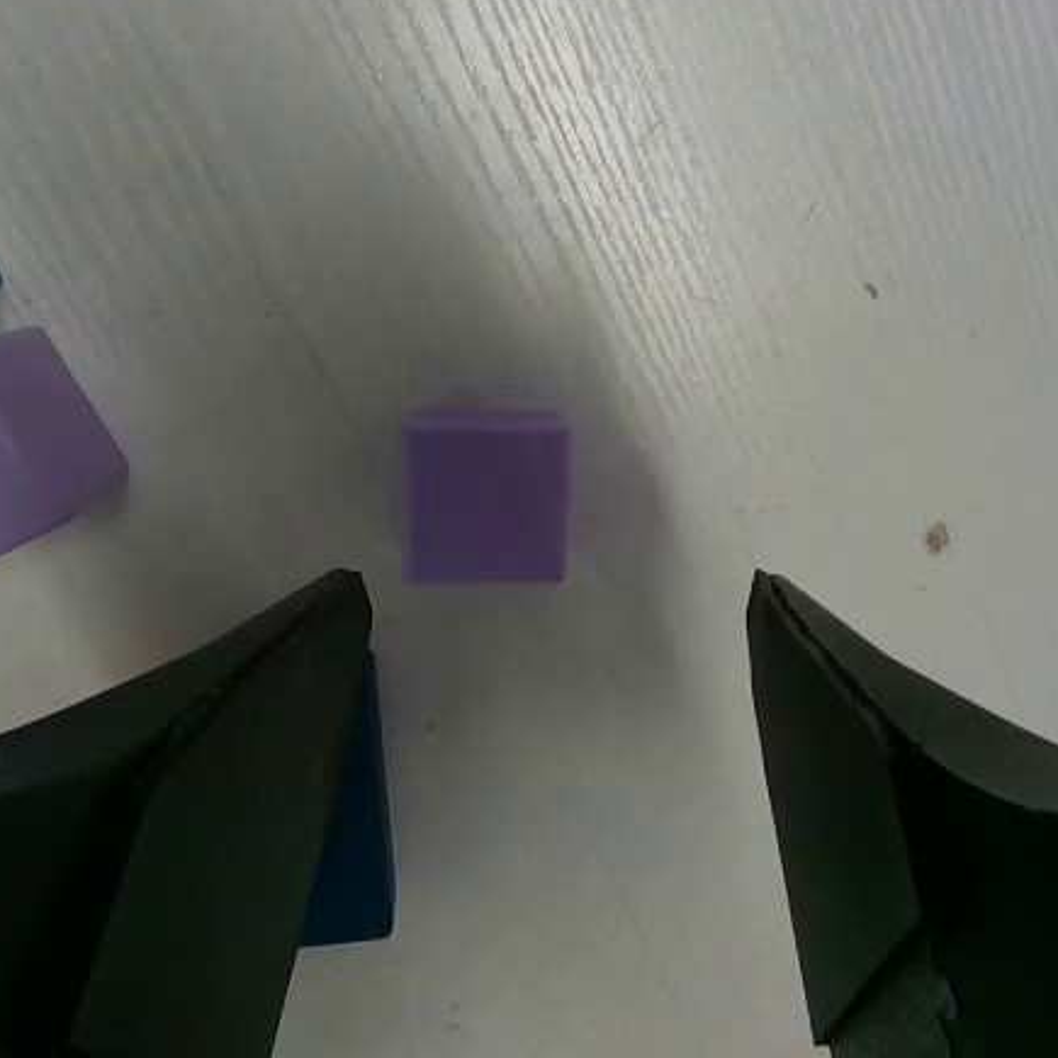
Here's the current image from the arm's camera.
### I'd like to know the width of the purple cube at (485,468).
About 2.8cm.

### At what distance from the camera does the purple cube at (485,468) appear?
About 16.9cm.

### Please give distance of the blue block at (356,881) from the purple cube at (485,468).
About 8.9cm.

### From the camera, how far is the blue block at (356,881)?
About 18.9cm.

